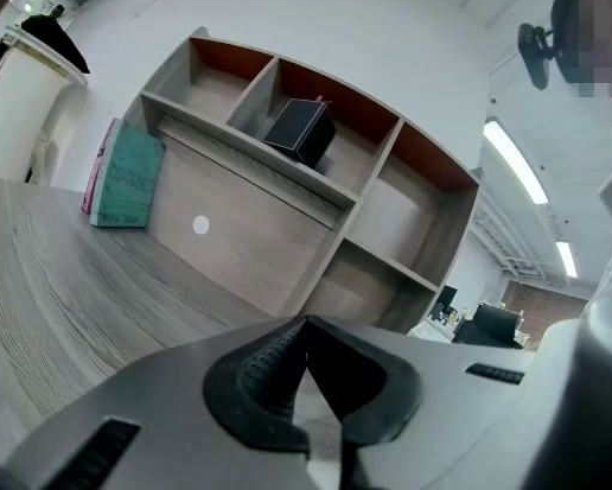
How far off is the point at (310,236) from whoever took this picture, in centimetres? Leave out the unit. 44.0
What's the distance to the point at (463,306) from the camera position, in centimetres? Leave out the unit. 318.8
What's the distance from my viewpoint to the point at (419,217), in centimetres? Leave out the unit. 44.8
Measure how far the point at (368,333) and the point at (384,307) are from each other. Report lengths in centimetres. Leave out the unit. 44.7
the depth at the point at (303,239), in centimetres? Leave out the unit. 44.0
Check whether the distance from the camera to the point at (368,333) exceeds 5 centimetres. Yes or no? yes
